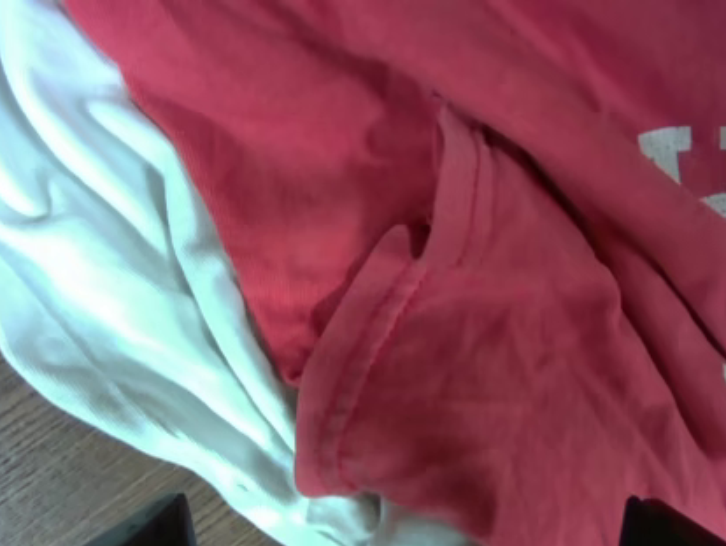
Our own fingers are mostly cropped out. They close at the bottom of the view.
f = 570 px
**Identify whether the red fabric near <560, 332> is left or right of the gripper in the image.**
Right.

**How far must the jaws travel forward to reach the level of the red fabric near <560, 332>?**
About 6.6 centimetres.

